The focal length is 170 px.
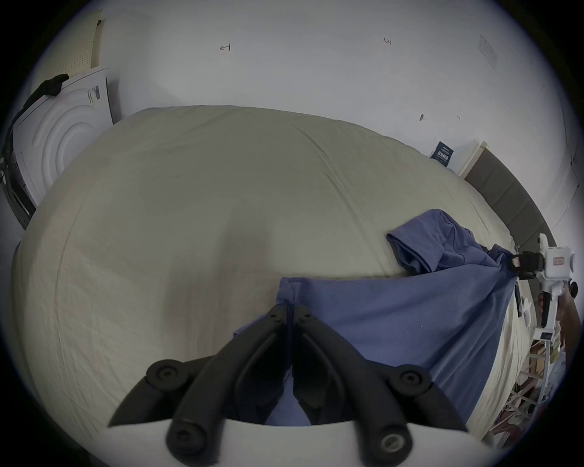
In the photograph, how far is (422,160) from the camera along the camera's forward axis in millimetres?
565

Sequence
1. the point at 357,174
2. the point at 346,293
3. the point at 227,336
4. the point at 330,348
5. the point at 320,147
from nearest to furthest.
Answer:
the point at 330,348 → the point at 227,336 → the point at 346,293 → the point at 357,174 → the point at 320,147

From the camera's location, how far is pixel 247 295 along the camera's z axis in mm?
140

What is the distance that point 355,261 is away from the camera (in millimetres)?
183

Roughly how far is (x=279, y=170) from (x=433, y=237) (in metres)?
0.267

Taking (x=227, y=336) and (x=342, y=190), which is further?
(x=342, y=190)

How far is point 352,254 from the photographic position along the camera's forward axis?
18.7 centimetres

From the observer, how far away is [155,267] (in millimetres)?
132

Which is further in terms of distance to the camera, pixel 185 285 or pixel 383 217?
pixel 383 217

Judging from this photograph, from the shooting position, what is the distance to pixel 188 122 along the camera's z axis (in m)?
0.354

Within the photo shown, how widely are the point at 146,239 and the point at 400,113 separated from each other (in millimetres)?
1034

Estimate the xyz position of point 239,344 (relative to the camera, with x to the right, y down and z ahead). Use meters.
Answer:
(-0.023, 0.049, 0.064)

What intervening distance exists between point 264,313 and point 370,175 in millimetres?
318

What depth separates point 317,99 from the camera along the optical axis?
598mm

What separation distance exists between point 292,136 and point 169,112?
0.514m

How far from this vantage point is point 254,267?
157 mm

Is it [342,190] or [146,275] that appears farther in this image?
[342,190]

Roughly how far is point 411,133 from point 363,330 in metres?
1.026

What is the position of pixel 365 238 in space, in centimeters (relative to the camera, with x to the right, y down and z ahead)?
(9.3, 0.6, 20.6)

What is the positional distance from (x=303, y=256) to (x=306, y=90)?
2.454 feet

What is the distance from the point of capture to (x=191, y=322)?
0.115m

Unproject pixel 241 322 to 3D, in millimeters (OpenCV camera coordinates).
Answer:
(-41, 72, 125)

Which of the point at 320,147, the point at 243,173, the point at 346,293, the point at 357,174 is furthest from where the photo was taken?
the point at 320,147
